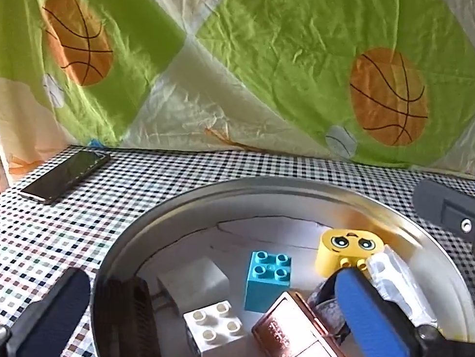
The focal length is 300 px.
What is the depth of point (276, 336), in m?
0.177
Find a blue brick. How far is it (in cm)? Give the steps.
Pixel: (267, 280)
Edge pixels: (246, 280), (290, 286)
Apparent span = sqrt((290 - 246)^2 + (286 - 280)^2) = 44 px
True span ≈ 3.2 cm
Distance from the camera = focal length * true span / apparent span = 300 * 3.2 / 44 = 21.8 cm
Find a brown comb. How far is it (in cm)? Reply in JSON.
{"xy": [138, 339], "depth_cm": 16.6}
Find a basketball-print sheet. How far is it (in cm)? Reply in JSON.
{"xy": [269, 22], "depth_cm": 37.3}
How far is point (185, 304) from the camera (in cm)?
21.0
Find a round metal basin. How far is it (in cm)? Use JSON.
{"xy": [123, 256], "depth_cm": 22.1}
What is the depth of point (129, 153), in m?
0.519
